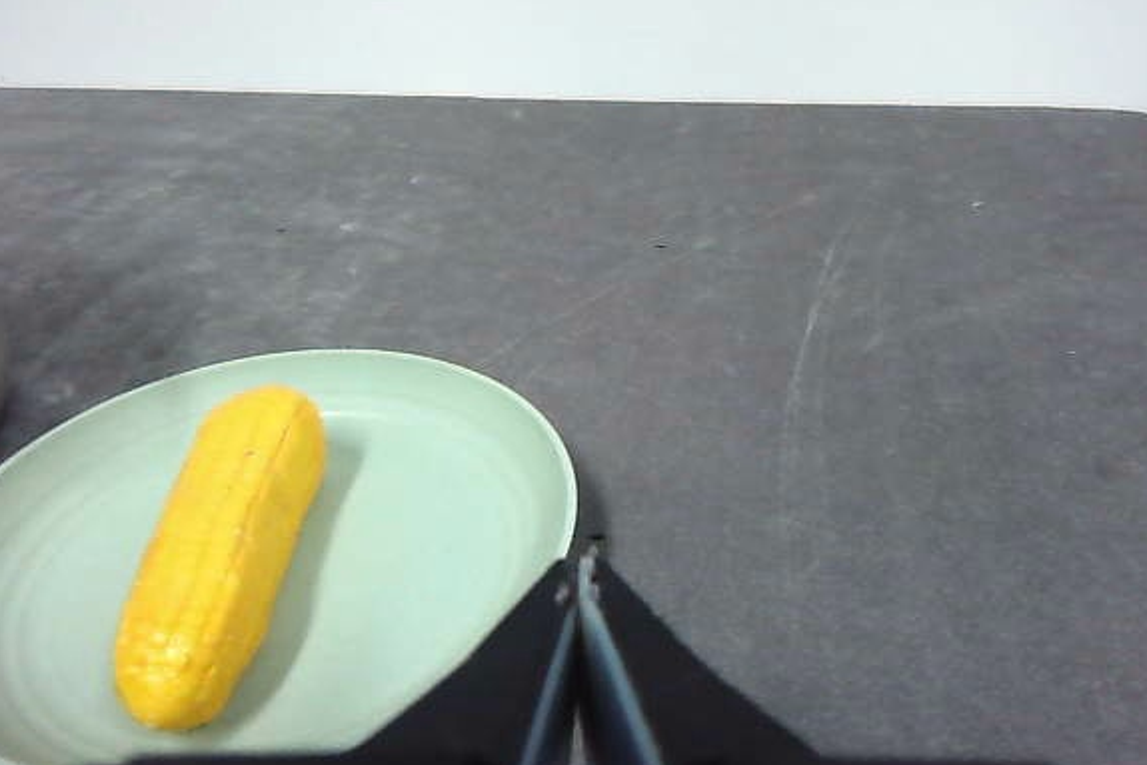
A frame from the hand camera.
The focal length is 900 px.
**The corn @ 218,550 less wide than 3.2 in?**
yes

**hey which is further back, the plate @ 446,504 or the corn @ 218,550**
It's the plate.

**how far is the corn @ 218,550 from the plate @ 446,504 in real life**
It's about 8.6 cm.

